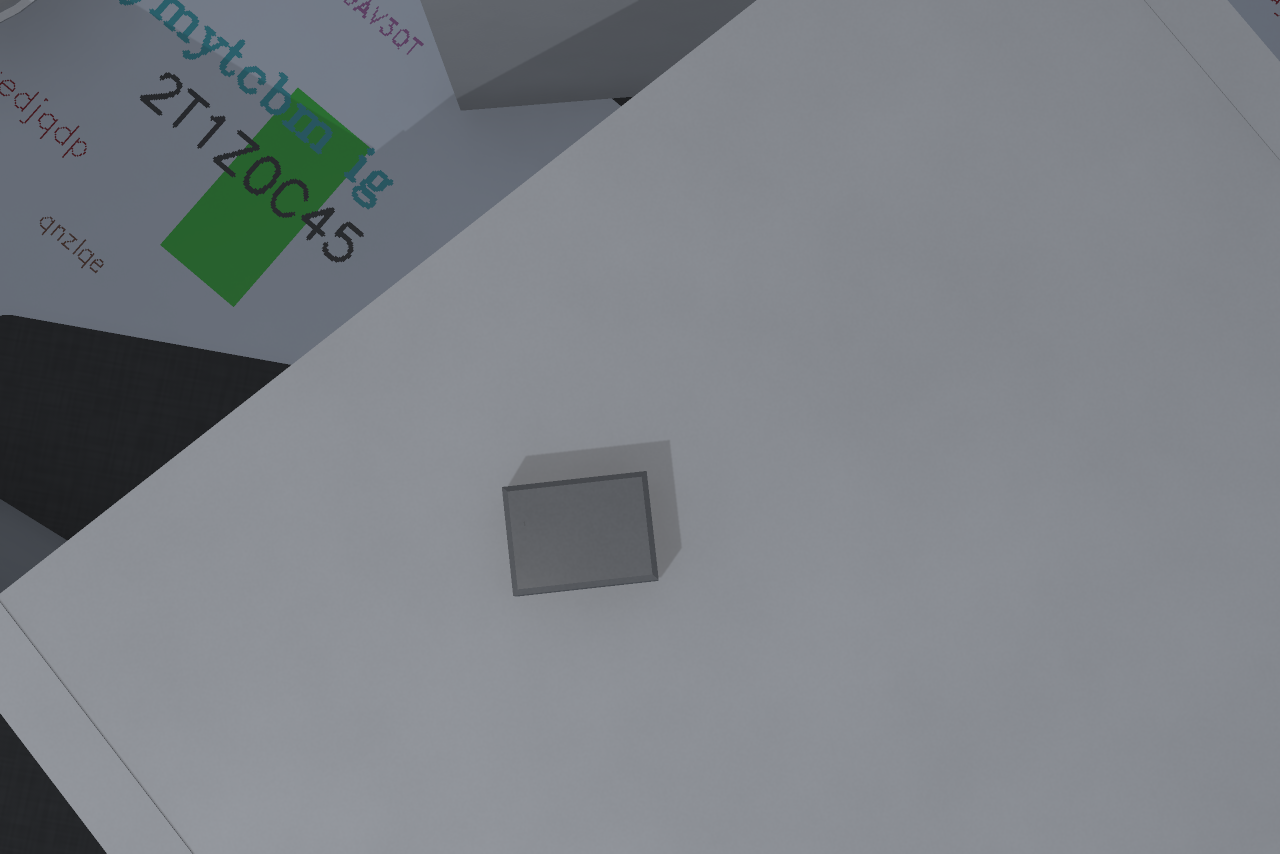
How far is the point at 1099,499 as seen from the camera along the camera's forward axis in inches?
19.78

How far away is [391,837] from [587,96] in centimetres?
35.2

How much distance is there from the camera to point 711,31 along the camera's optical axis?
702mm

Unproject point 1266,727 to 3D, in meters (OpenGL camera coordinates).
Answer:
(0.146, -0.070, -0.497)

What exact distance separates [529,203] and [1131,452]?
0.508 ft

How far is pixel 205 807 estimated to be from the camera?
19.56 inches

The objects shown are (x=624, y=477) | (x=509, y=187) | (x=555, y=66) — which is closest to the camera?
(x=624, y=477)

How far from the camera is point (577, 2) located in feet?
2.159

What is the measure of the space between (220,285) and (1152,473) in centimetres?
39.1

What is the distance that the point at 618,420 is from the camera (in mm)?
505

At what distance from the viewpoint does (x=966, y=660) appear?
0.499m

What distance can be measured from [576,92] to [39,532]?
9.61 inches

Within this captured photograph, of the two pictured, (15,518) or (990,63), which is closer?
(990,63)

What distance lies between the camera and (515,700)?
1.636 feet

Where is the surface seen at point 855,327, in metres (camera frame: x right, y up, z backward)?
(0.051, 0.024, -0.507)

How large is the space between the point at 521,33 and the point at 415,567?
245 millimetres

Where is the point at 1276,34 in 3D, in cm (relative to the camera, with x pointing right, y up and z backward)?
(23.4, 14.4, -78.1)

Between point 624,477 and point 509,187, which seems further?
point 509,187

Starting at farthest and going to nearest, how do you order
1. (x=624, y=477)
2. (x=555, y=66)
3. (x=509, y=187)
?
1. (x=509, y=187)
2. (x=555, y=66)
3. (x=624, y=477)

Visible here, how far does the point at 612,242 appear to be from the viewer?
509 millimetres

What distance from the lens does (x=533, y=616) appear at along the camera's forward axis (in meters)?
0.501

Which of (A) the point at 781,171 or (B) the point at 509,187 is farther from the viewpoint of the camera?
(B) the point at 509,187

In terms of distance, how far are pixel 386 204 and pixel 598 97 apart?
0.284ft
